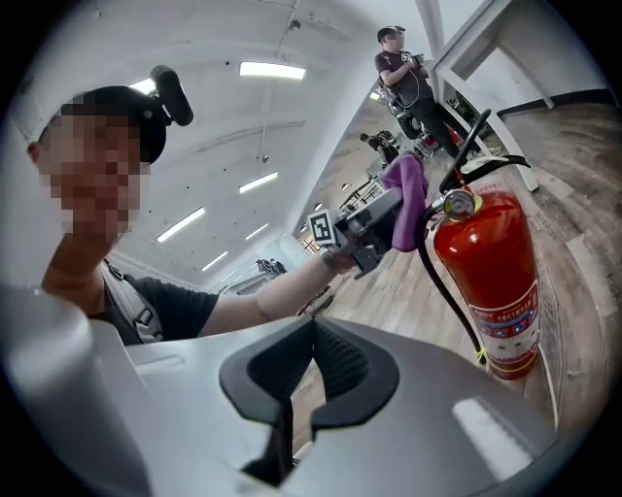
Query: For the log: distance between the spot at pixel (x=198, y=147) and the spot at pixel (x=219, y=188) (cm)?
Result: 162.3 centimetres
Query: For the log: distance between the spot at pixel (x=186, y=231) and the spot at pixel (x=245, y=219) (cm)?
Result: 260.7 centimetres
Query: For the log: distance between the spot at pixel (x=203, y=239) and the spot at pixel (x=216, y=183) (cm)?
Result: 255.8 centimetres
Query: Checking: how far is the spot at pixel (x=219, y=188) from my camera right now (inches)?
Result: 139.2 inches
